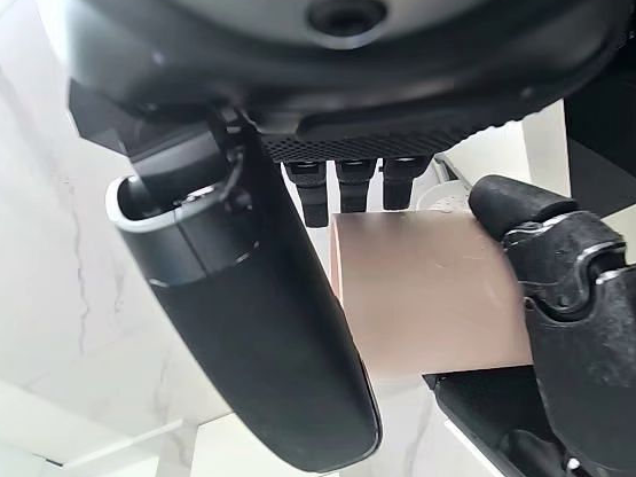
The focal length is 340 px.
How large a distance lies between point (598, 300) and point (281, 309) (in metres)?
0.088

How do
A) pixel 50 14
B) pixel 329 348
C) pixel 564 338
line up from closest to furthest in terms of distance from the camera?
pixel 50 14 → pixel 329 348 → pixel 564 338

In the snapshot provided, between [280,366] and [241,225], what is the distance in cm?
3.2

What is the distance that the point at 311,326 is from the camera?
0.238ft

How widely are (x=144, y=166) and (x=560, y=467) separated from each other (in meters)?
0.174

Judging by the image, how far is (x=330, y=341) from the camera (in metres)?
0.077

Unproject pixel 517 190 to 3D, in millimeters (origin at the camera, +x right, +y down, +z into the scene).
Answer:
(73, -17, 130)

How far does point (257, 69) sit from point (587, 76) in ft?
0.170

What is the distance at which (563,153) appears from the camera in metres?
0.381

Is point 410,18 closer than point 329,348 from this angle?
Yes

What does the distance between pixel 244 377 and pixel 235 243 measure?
3.0 centimetres

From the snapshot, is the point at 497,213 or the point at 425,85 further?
the point at 497,213

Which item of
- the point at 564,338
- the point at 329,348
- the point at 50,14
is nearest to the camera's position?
the point at 50,14

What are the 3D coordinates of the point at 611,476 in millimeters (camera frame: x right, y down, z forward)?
(87, 70, 101)

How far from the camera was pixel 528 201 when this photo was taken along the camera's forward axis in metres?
0.124

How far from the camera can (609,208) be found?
18.94 inches

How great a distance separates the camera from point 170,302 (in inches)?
2.59

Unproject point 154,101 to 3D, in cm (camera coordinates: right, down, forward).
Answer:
(-2.6, -2.1, 5.4)

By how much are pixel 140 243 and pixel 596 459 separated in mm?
137

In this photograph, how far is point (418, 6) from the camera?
0.154ft

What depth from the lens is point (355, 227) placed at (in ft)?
0.439

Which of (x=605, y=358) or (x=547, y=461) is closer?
(x=605, y=358)

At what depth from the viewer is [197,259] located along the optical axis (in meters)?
0.062
